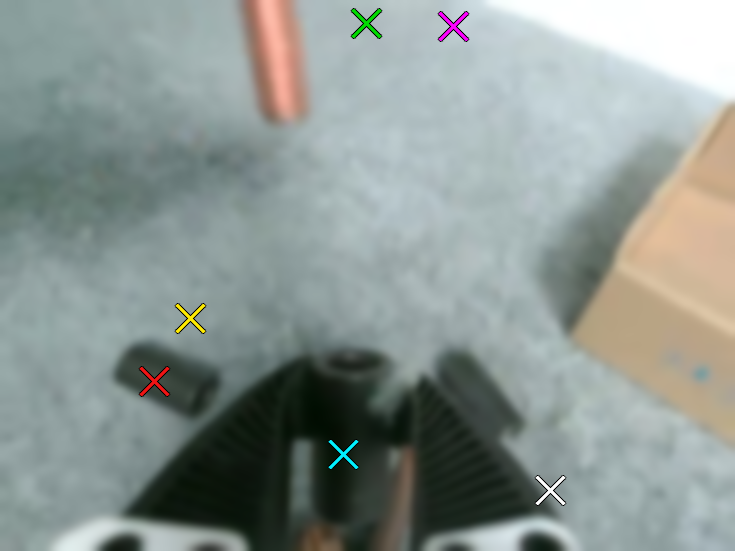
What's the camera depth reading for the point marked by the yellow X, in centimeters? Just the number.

22.5

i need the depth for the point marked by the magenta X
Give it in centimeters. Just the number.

40.9

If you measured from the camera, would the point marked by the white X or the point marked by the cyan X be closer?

point marked by the cyan X

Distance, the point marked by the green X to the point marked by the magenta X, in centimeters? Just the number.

6.8

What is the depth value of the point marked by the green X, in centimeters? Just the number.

40.5

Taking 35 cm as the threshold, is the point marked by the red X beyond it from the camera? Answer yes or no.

No

